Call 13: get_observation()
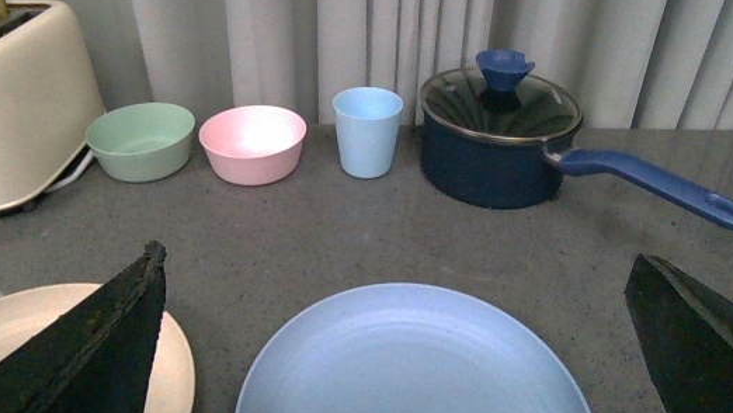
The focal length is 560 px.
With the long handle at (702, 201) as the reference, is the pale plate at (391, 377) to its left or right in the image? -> left
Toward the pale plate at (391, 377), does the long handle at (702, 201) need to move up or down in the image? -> down
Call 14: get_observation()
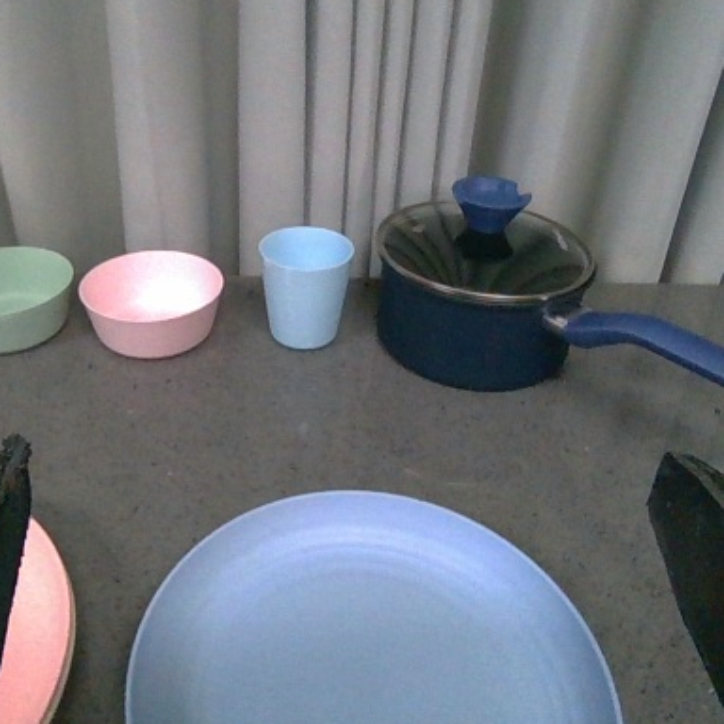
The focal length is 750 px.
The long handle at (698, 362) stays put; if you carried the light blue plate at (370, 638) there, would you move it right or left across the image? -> right
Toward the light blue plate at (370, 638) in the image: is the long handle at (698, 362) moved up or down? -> down
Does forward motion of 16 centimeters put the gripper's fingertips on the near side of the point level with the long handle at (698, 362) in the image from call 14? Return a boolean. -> true
